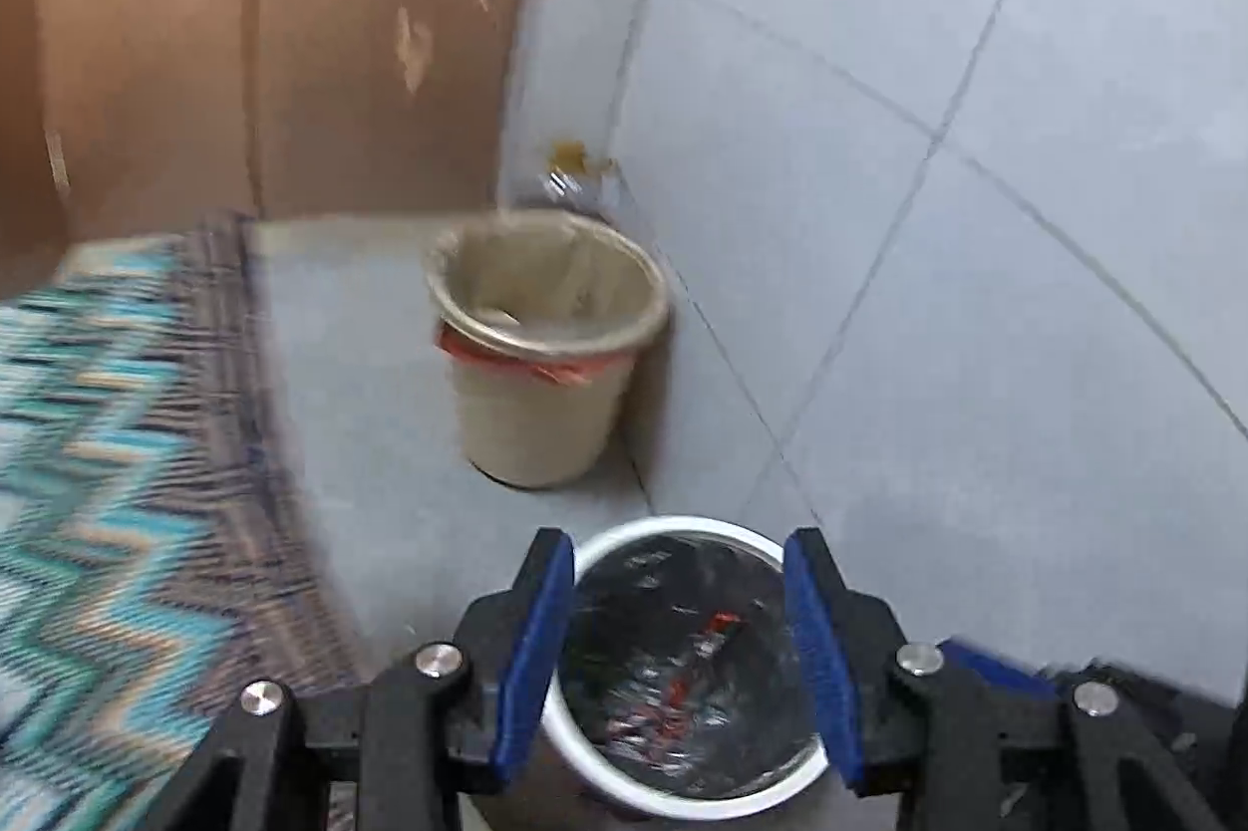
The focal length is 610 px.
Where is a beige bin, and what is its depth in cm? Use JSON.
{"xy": [544, 351], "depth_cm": 58.5}
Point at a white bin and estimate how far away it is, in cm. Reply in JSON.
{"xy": [689, 670], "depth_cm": 53.4}
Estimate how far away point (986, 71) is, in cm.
29.7
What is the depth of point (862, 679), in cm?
7.5
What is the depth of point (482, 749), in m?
0.06
